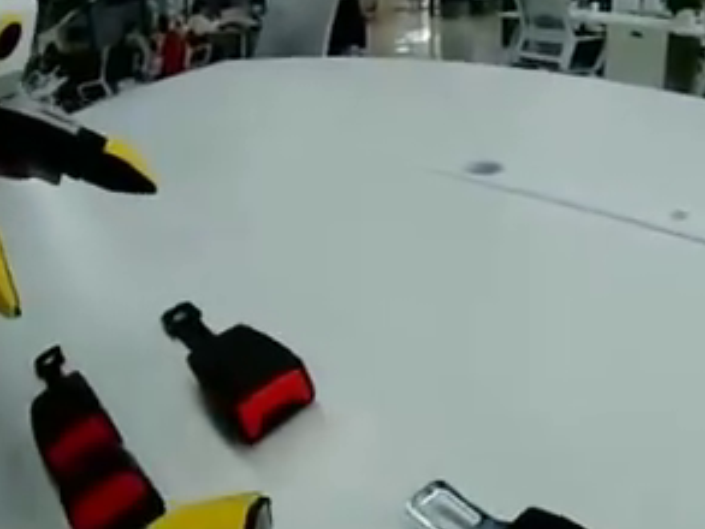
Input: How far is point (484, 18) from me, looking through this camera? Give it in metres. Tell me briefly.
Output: That's 5.421 meters.
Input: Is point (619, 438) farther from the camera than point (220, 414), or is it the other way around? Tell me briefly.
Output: Farther: point (220, 414)
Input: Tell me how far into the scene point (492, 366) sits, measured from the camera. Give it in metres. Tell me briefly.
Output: I'd estimate 0.281 meters.
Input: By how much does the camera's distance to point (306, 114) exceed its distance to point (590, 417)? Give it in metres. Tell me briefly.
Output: Point (306, 114) sits 0.645 meters further back.
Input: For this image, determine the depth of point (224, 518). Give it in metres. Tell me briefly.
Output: Roughly 0.098 meters from the viewpoint.
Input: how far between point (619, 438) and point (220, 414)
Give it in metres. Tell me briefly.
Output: Straight line: 0.220 meters.
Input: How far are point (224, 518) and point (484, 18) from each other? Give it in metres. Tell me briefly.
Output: approx 6.283 meters
